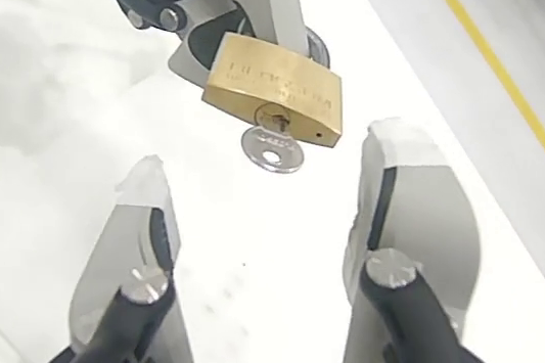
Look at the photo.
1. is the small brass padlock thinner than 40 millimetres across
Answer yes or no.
Yes.
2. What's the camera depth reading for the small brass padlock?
About 157 millimetres.
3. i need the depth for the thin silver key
About 169 millimetres.
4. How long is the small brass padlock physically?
About 45 millimetres.
